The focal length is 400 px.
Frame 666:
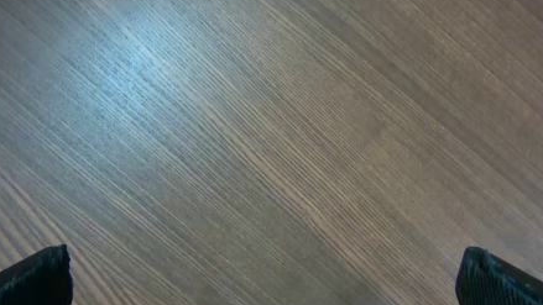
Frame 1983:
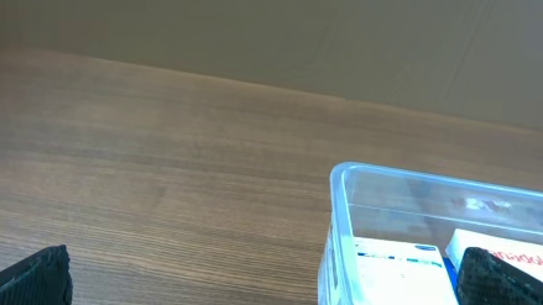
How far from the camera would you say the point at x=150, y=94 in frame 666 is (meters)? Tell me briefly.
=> The point at x=150, y=94 in frame 666 sits about 0.295 meters away.
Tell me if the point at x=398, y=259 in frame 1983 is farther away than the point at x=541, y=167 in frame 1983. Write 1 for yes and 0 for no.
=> 0
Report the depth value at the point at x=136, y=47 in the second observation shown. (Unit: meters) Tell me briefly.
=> Looks like 0.595 meters.
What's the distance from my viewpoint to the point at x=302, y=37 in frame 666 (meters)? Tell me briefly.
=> The point at x=302, y=37 in frame 666 sits about 0.318 meters away.
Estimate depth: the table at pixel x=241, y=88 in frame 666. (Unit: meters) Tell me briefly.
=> Around 0.307 meters.
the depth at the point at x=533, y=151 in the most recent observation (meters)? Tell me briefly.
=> Depth: 0.579 meters.
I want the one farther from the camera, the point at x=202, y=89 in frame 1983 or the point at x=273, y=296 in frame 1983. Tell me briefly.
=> The point at x=202, y=89 in frame 1983 is further.
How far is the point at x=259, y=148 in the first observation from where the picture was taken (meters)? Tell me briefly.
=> Roughly 0.305 meters.
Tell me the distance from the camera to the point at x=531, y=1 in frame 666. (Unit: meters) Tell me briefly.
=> Close to 0.357 meters.
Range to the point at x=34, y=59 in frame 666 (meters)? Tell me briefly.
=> About 0.283 meters.
